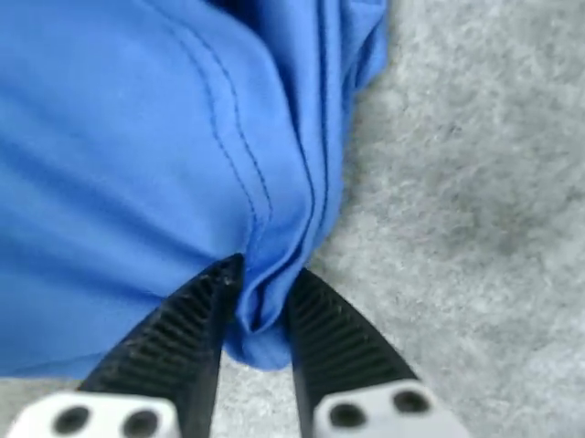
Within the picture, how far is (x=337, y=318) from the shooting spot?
0.10m

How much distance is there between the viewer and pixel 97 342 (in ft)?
0.46

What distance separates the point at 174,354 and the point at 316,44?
0.07m

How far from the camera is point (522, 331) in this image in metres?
0.13

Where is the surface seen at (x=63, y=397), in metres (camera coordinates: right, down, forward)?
(-0.041, 0.033, 0.076)

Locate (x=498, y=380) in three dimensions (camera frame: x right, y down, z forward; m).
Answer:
(0.073, 0.058, 0.144)

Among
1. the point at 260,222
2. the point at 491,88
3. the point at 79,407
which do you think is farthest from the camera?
the point at 260,222

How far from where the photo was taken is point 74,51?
10.0cm

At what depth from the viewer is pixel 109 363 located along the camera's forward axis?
0.283 feet

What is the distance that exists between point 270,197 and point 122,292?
0.06m

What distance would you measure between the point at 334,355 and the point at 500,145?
6.5 centimetres

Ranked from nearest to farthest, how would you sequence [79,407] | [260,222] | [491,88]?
[79,407] → [491,88] → [260,222]

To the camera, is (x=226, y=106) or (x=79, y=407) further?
(x=226, y=106)

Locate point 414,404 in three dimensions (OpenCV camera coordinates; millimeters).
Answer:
(24, 36, 78)

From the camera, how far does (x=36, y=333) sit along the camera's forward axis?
0.14 meters

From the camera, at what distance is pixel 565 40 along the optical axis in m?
0.09

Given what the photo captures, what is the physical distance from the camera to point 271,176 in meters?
0.11

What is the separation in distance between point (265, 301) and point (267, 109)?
53 millimetres

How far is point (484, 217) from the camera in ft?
0.37

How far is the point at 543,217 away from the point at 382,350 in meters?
0.06

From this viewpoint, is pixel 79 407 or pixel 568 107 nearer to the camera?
pixel 79 407

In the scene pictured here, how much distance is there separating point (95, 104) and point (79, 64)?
10 millimetres

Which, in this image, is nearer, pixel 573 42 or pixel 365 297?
pixel 573 42
